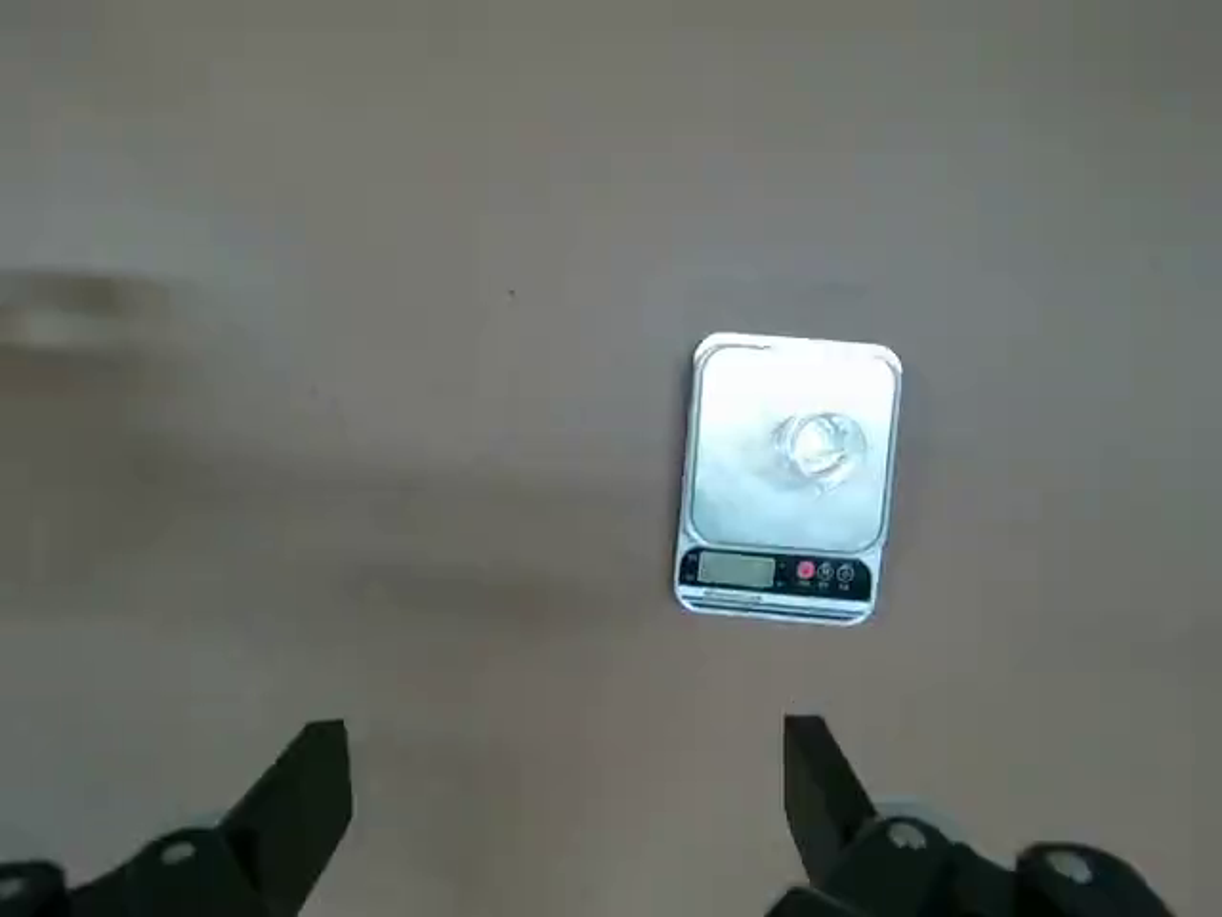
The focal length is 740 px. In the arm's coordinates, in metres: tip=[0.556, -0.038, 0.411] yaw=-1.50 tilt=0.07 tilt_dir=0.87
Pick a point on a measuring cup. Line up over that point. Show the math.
Measuring cup: at (816, 444)
Where the gripper would land: (631, 498)
Offset right in the image ~ 0.130 m
Offset up in the image ~ 0.042 m
Image right, in the arm's axes = (cos(yaw), sin(yaw)) = (cos(-1.50), sin(-1.50)) = (0.071, -0.997)
Image up, in the arm's axes = (-sin(yaw), cos(yaw)) = (0.997, 0.071)
Move = offset right * image right + offset up * image up = 0.130 * (0.071, -0.997) + 0.042 * (0.997, 0.071) = (0.051, -0.127) m
Goal = tip + move = (0.556, -0.038) + (0.051, -0.127) = (0.607, -0.165) m
Length of the move = sqrt(0.051**2 + (-0.127)**2) = 0.137 m
Lined up before moving (within 0.02 m)? 0.137 >= 0.02, so no
